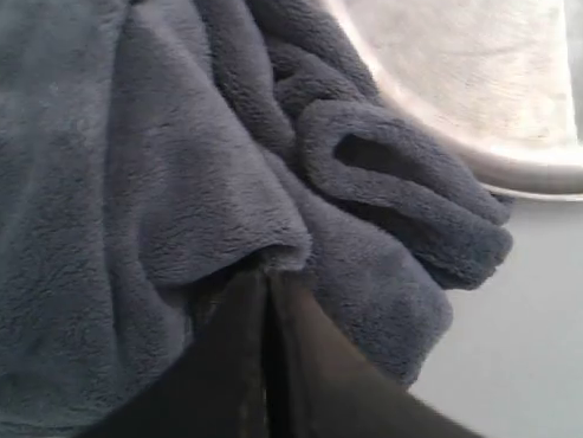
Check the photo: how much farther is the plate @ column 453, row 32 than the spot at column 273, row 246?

53 millimetres more distance.

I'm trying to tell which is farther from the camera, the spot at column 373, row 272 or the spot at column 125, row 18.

Looks like the spot at column 373, row 272.

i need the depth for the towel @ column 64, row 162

Around 187 millimetres.

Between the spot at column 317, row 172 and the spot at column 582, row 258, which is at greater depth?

The spot at column 582, row 258 is the farther one.

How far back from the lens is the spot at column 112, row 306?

The spot at column 112, row 306 sits about 196 millimetres away.

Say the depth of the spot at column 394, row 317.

Looks like 230 millimetres.

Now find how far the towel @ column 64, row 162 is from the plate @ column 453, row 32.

~184 millimetres

